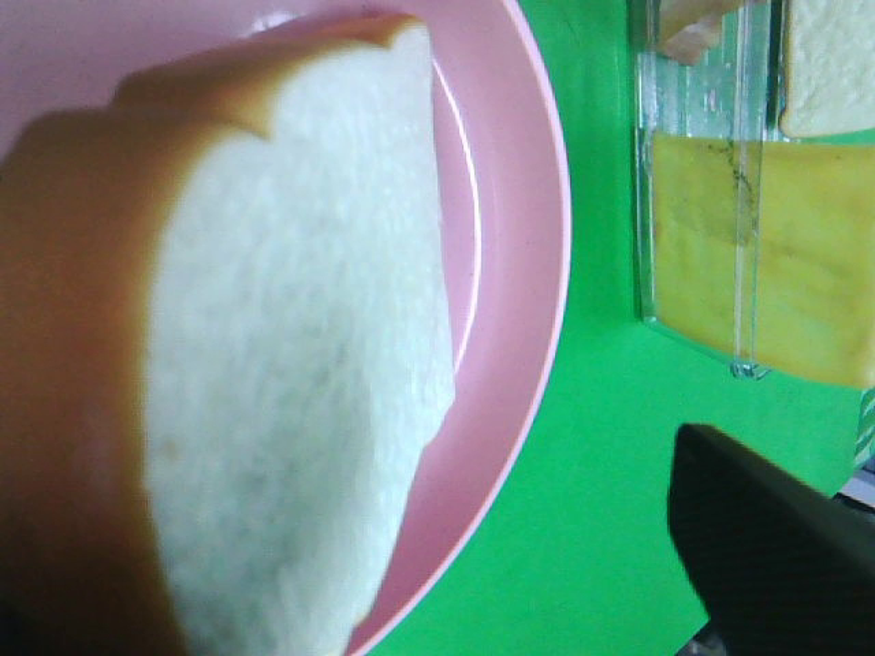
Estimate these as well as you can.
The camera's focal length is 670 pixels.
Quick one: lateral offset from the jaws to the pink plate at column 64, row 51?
left: 71 millimetres
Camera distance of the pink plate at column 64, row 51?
133 millimetres
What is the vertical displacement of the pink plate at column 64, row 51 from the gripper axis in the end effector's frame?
up: 70 millimetres
